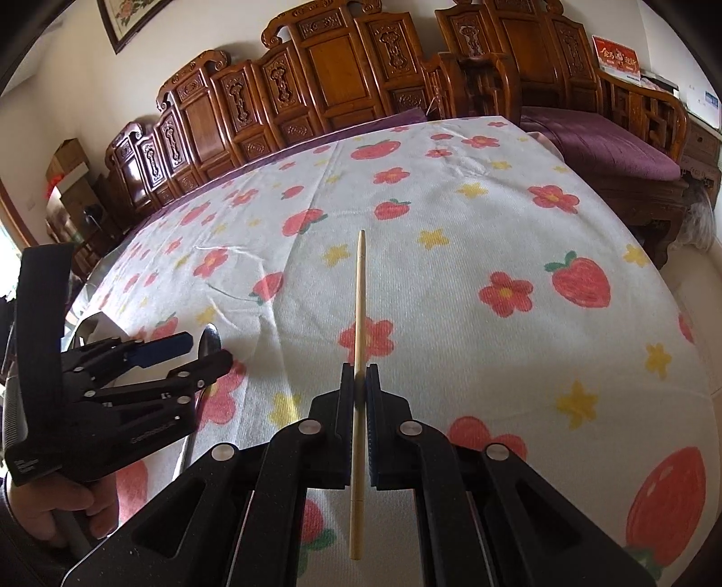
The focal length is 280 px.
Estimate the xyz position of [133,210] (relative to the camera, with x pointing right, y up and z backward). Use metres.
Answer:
(-1.533, 0.641, -1.336)

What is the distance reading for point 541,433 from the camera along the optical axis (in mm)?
103

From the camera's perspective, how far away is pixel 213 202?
0.476 m

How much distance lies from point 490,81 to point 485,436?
0.788 meters

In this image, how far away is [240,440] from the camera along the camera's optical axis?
0.146 m

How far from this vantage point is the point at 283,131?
3.279 ft

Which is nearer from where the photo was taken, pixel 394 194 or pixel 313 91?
pixel 394 194

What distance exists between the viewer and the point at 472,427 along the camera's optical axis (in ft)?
0.387

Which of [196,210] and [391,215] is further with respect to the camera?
[196,210]

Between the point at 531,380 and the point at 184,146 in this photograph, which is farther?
the point at 184,146

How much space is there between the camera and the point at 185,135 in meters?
1.027

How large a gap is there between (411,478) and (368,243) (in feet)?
0.628

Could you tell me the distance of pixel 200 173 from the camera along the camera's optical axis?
3.795ft

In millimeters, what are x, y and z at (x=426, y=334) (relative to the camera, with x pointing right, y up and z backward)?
(39, -18, -160)

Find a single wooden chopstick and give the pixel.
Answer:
(359,316)

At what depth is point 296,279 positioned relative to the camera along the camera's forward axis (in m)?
0.227

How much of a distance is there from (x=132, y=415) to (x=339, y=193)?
0.971ft

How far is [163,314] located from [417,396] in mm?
296
